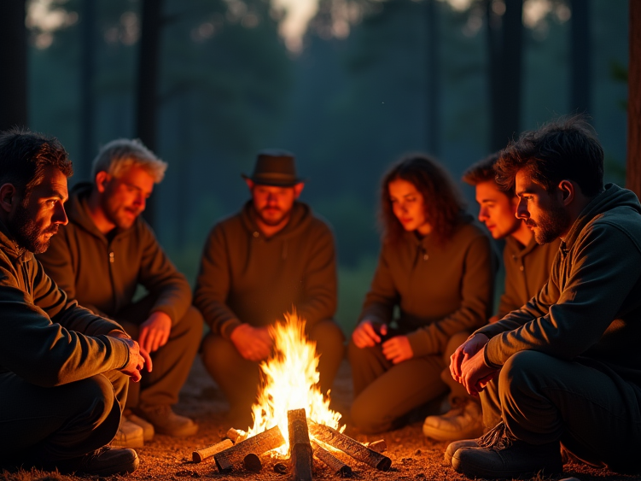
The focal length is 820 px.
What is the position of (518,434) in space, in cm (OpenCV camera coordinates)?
(99, 97, 414)

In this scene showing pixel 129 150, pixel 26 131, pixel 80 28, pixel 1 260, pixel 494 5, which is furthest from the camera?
pixel 80 28

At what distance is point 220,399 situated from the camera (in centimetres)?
711

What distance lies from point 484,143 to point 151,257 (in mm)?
32372

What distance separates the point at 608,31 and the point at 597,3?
130 centimetres

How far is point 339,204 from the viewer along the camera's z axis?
35416 millimetres

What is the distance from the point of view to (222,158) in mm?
43526

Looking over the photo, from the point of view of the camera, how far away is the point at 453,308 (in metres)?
6.04

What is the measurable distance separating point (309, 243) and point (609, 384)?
3.05 meters

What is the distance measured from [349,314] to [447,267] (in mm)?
7023

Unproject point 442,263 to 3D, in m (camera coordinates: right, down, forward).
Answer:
(0.88, 0.17, 6.00)

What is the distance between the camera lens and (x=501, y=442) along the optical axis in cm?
431

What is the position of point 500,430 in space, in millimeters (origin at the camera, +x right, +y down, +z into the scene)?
(955, 1006, 4370)

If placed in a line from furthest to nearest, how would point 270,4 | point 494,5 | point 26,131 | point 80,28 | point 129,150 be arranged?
point 270,4 → point 80,28 → point 494,5 → point 129,150 → point 26,131

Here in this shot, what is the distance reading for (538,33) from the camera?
47.8 metres

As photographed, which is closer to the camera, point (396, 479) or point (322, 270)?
point (396, 479)

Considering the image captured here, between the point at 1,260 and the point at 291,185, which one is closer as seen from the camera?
the point at 1,260

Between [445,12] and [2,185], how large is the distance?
36.9 m

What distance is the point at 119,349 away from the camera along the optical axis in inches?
166

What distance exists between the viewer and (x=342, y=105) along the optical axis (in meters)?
49.3

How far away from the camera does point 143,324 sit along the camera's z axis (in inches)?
216

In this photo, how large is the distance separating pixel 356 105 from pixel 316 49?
17062mm

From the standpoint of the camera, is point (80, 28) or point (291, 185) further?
point (80, 28)
